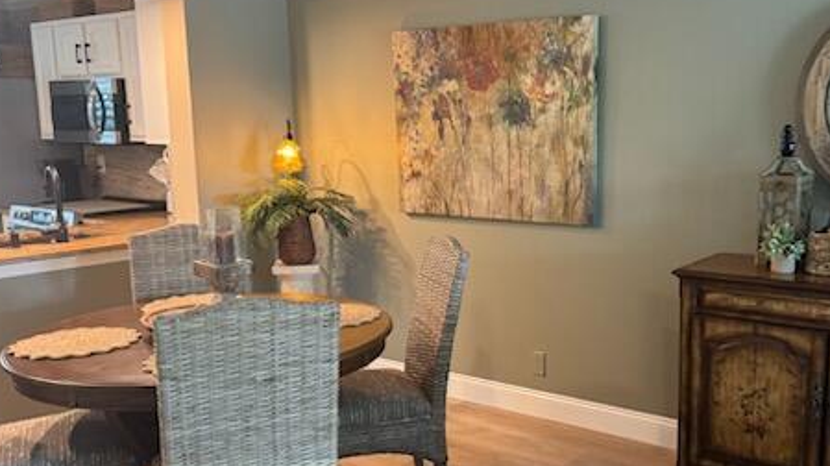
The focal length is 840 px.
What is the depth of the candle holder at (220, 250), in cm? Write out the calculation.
Opposite edges: (226, 206), (223, 295)
Real span ~ 29.1 cm
Apparent span = sqrt((226 - 223)**2 + (295 - 206)**2) = 89 px
Distance = focal length * real span / apparent span = 840 * 29.1 / 89 = 274.7 cm
